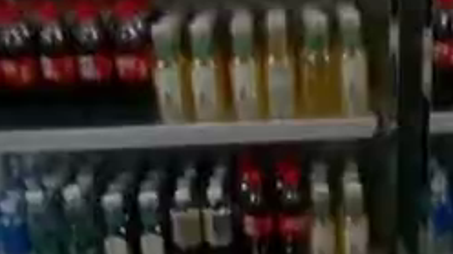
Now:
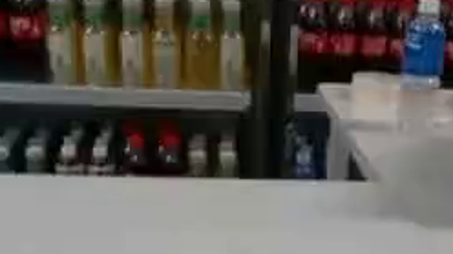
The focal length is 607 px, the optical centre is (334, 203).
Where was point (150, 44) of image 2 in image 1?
[263, 72]
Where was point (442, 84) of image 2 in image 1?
out of view
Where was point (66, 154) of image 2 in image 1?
[180, 199]
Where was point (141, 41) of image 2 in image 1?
[253, 69]
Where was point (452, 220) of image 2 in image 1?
out of view
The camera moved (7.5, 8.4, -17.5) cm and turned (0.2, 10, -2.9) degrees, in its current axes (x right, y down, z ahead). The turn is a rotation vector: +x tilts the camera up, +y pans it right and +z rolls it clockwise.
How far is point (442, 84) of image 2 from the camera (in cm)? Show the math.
Same point in image 1: out of view, so can't triangulate
Depth ≈ 151.3 cm
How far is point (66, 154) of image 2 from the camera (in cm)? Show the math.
Same point in image 1: (180, 199)
Lens distortion: small
Corrected for the turn = (180, 199) rotated by (-0.2, -10, 2.9) degrees = (61, 190)
Disparity in y = 190 - 154 = 36 px
Pixels from centre = 190 - 203 = -13 px
Depth = (focal length × move down - pixels from centre × move ahead) / disparity = (607 × 8.4 - (-13) × (-17.5)) / 36 = (5098.8 - 227.5) / 36 = 4871.3 / 36 = 135.3 cm
